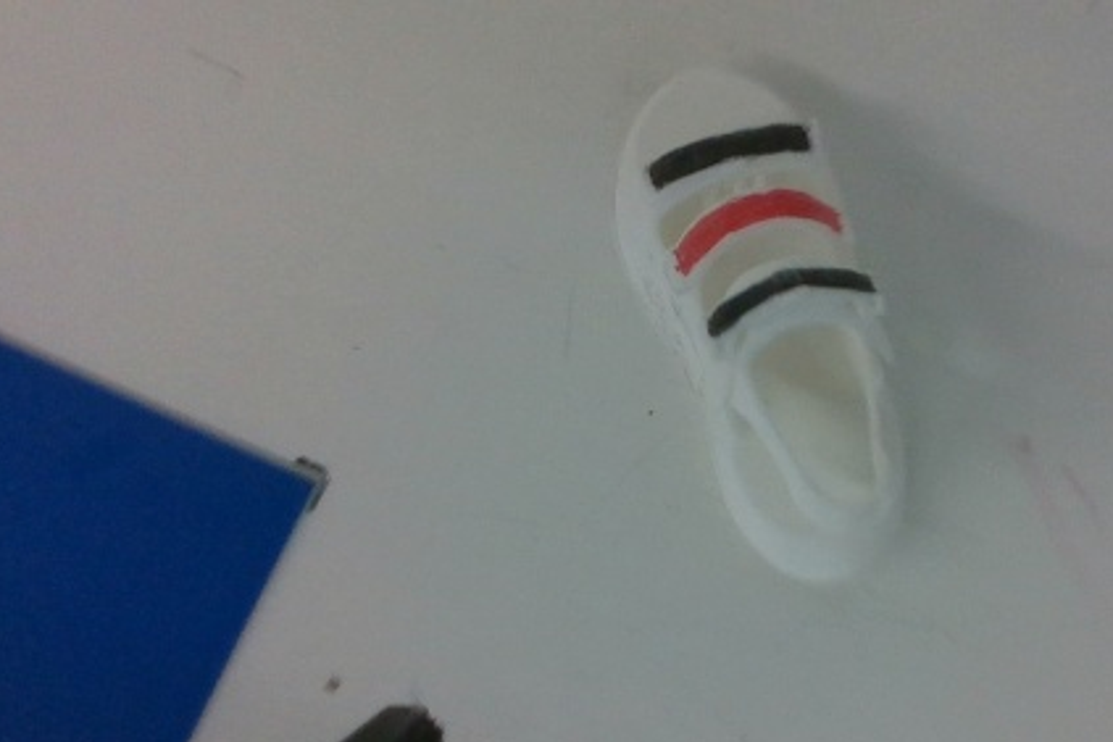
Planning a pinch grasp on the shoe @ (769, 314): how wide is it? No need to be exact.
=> around 0.05 m
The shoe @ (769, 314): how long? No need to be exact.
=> around 0.14 m
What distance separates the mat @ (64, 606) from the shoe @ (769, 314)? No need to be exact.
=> around 0.19 m
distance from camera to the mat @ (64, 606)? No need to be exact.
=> around 0.30 m
